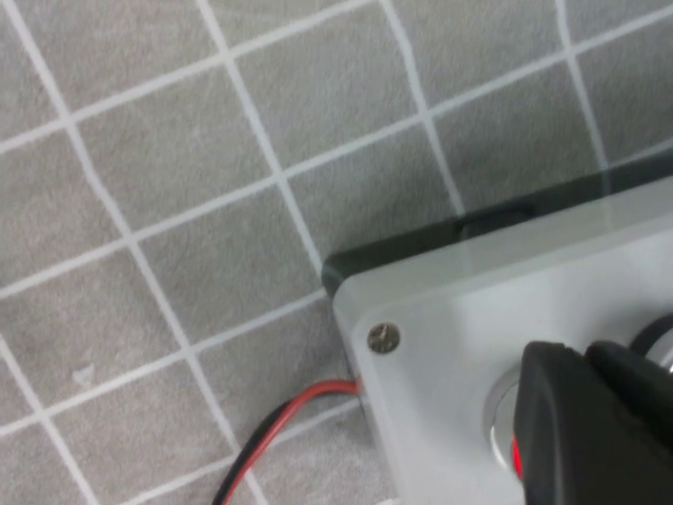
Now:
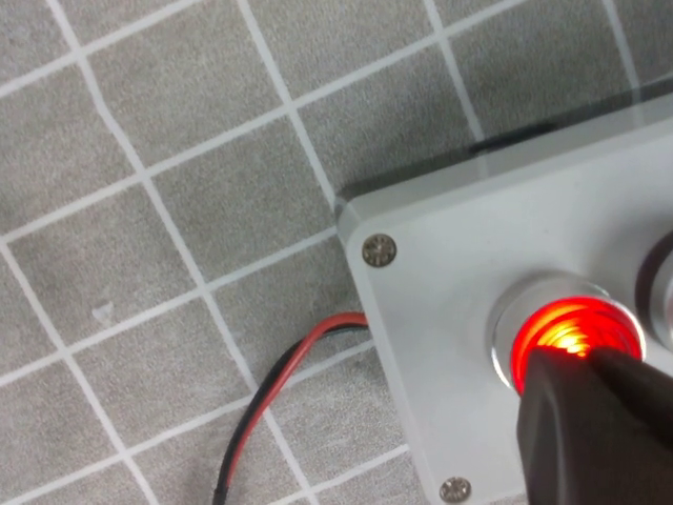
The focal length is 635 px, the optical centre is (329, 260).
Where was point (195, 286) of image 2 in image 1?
[178, 349]
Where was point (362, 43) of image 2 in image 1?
[351, 119]
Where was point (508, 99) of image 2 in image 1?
[486, 175]
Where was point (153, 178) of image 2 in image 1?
[139, 242]
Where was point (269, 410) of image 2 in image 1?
[251, 471]
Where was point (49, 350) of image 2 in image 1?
[26, 413]
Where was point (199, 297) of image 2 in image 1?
[182, 359]
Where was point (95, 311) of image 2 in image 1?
[75, 374]
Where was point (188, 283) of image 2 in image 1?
[172, 345]
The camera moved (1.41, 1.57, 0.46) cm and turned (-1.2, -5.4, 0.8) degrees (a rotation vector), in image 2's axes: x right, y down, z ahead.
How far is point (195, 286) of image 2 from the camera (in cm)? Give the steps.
In image 1: (178, 349)
Lens distortion: small
With the camera's turn undone = (178, 349) rotated by (1.2, 5.4, -0.8) degrees = (241, 336)
Shift in y = 336 - 286 = 50 px
Pixels from centre = 336 - 260 = 76 px
Depth = (focal length · move down - pixels from centre · move ahead) / shift = (635 · 1.57 - 76 · 0.46) / 50 = (996.95 - 34.96) / 50 = 961.99 / 50 = 19.2 cm
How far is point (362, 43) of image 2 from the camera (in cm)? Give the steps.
In image 1: (351, 119)
Lens distortion: small
With the camera's turn undone = (351, 119) rotated by (1.2, 5.4, -0.8) degrees = (409, 103)
Shift in y = 103 - 43 = 60 px
Pixels from centre = 103 - 260 = -157 px
Depth = (focal length · move down - pixels from centre · move ahead) / shift = (635 · 1.57 - (-157) · 0.46) / 60 = (996.95 - (-72.22)) / 60 = 1069.17 / 60 = 17.8 cm
